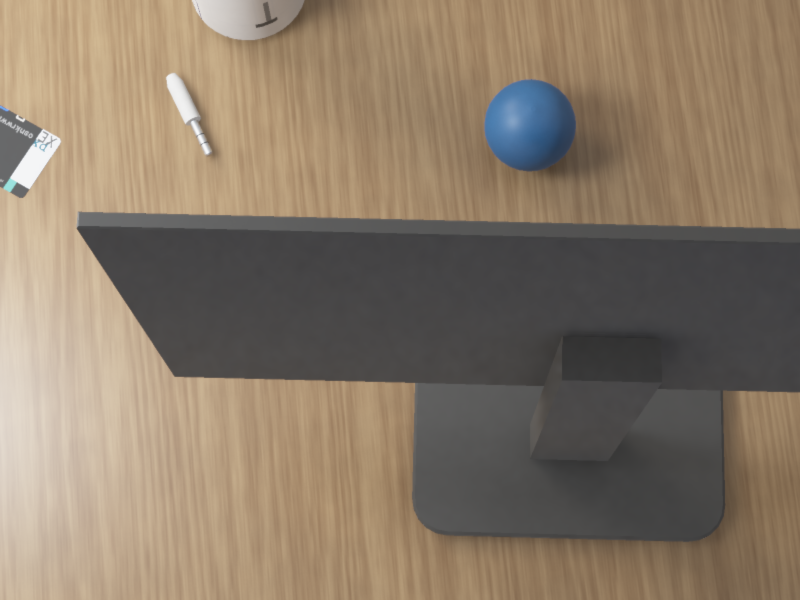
Compare the depth of the plug located at (x=187, y=110) and the monitor located at (x=492, y=330); which is closer to the camera? Format: JSON -> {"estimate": "monitor"}
What distance separates the ball located at (x=530, y=125) from the camera? [centimetres] Format: JSON -> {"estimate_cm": 119.9}
What's the camera's distance to the spot at pixel (x=462, y=475)? [centimetres] Format: JSON -> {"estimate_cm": 119.1}
